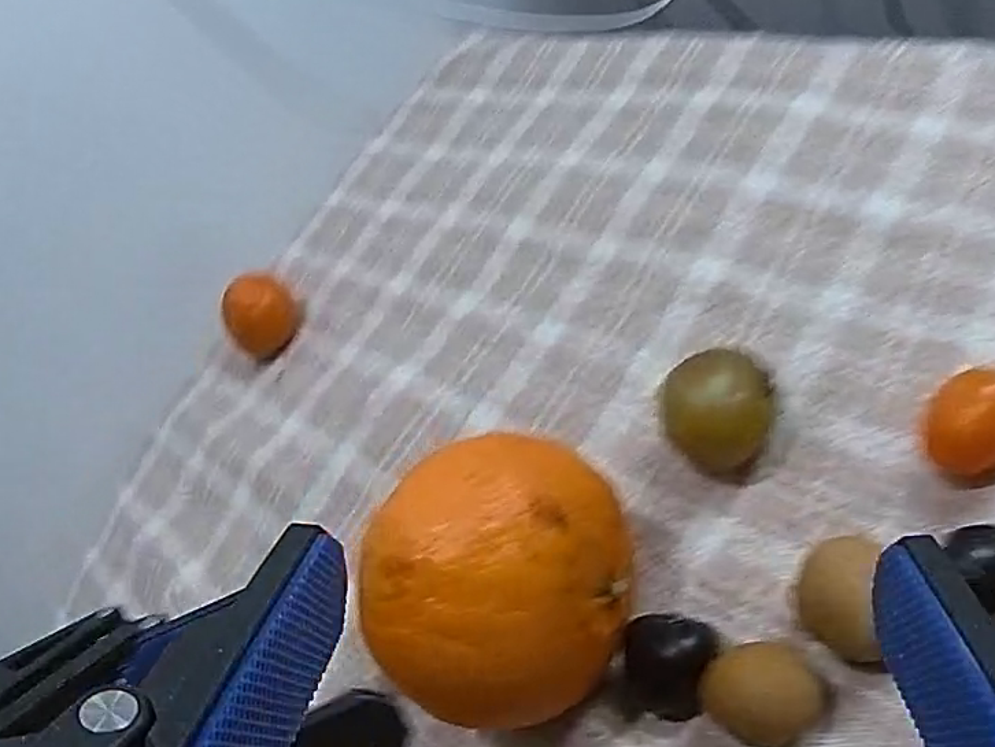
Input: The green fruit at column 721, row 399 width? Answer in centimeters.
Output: 3.1 centimeters
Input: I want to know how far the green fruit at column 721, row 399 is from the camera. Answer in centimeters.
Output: 21.5 centimeters
